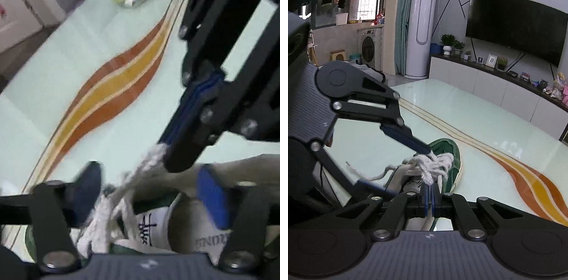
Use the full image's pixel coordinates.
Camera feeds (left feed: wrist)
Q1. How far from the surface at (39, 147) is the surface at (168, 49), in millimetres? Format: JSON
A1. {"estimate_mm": 228}

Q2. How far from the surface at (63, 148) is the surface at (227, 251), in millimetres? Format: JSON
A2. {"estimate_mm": 347}

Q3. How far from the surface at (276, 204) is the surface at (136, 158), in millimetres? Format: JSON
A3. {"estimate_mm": 239}

